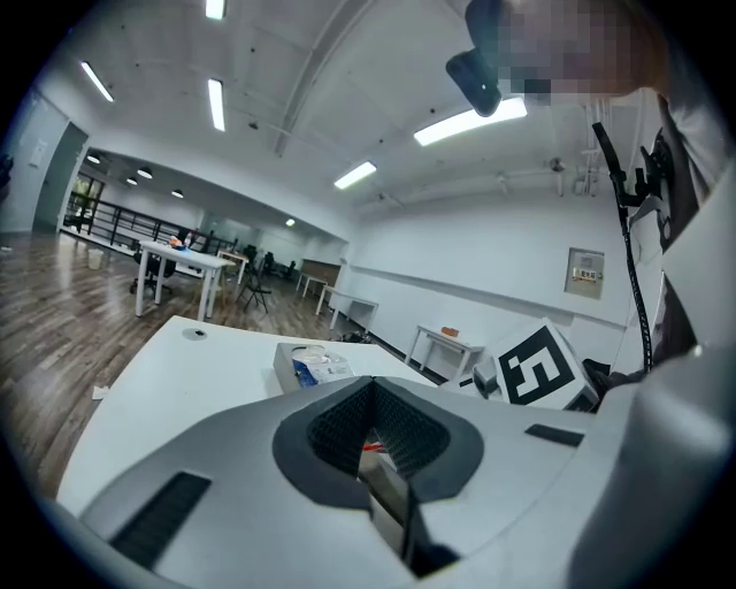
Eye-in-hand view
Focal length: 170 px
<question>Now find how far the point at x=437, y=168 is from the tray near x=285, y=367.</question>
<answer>The Euclidean distance from the tray near x=285, y=367 to the point at x=437, y=168 measures 11.0 ft.</answer>
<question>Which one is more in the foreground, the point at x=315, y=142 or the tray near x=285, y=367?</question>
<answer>When the point at x=315, y=142 and the tray near x=285, y=367 are compared by distance to the camera, the closer is the tray near x=285, y=367.</answer>
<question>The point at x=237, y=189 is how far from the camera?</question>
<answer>The point at x=237, y=189 is at a depth of 9.6 ft.</answer>
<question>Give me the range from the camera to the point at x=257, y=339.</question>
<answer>Measured from the camera, the point at x=257, y=339 is 1.5 ft away.</answer>
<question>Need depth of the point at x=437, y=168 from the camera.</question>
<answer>The camera is separated from the point at x=437, y=168 by 8.1 ft.</answer>
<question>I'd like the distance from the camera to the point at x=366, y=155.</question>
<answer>Along the camera's viewing axis, the point at x=366, y=155 is 9.1 ft out.</answer>
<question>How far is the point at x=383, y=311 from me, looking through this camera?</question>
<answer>The camera is separated from the point at x=383, y=311 by 11.9 ft.</answer>
